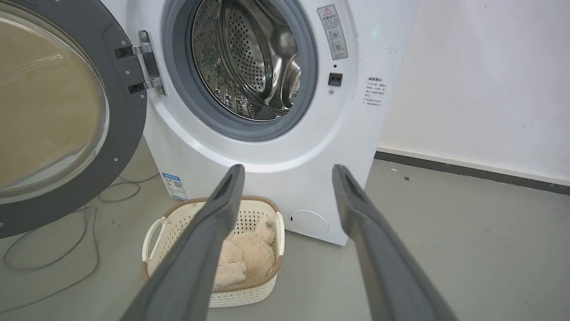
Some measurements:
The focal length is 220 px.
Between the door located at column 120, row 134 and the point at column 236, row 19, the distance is 55 centimetres.
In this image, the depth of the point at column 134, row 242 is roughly 66 centimetres.
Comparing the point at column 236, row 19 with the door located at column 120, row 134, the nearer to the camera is the door located at column 120, row 134.
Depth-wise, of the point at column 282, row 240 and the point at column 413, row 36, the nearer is the point at column 282, row 240.
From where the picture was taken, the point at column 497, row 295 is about 53 centimetres away.
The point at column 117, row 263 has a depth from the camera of 60 centimetres.
